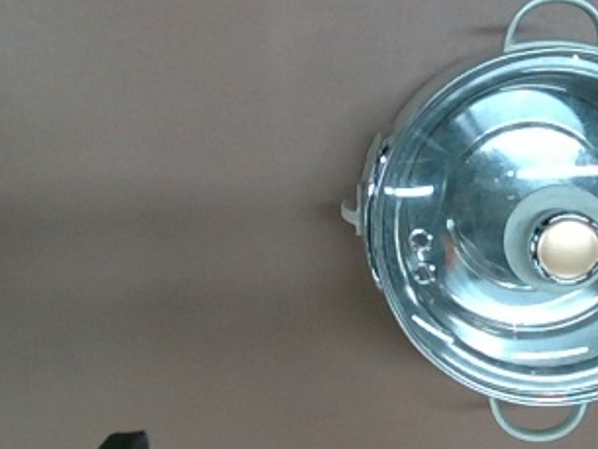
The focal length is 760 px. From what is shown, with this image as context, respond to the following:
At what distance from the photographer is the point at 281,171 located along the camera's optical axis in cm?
63.2

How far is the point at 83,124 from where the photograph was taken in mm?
649

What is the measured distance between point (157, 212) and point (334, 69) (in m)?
0.187

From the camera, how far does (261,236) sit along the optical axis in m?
0.643

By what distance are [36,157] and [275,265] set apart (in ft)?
0.702

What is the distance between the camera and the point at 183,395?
2.212ft

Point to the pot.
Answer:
(559,246)

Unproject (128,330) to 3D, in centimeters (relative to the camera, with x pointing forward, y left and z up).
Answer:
(67.2, 13.9, -8.7)

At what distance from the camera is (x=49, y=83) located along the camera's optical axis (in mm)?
648

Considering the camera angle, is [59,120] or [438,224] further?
[59,120]

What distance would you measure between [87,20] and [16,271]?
0.708 feet

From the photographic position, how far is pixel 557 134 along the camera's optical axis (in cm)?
55.5

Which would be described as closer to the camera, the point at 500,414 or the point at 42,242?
the point at 500,414

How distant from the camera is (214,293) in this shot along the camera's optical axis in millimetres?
656

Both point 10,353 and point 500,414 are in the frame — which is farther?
point 10,353

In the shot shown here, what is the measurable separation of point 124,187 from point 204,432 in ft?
0.712

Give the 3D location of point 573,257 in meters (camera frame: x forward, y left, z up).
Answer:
(0.430, -0.161, -0.020)

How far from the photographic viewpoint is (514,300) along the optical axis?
1.864 feet
